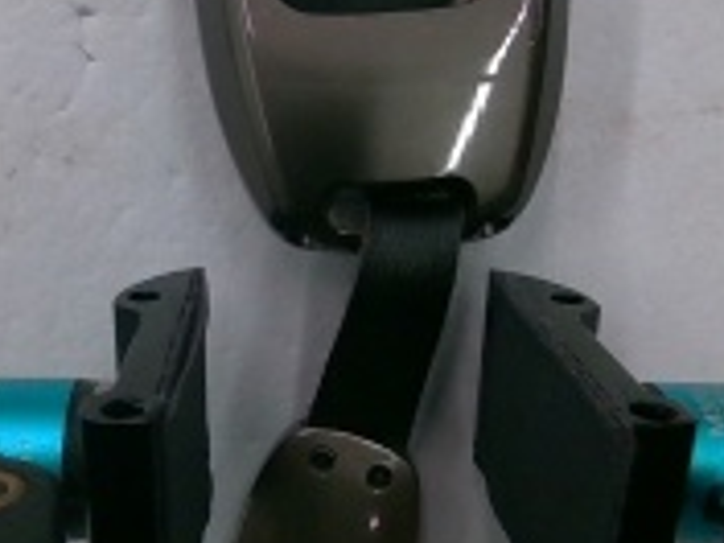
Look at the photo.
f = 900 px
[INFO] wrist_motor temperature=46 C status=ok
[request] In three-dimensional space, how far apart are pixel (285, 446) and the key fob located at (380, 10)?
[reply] 0.050 m
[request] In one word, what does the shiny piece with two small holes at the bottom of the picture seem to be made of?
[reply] Metal
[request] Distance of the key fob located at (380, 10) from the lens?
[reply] 0.099 m
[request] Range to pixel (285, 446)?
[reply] 0.104 m
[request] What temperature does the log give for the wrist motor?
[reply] 46 C
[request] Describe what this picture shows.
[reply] A shiny bronze-grey object with a black strap lies on a pale surface, between and beyond two black gripper fingers with teal parts behind them.
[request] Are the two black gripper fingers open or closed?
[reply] Open
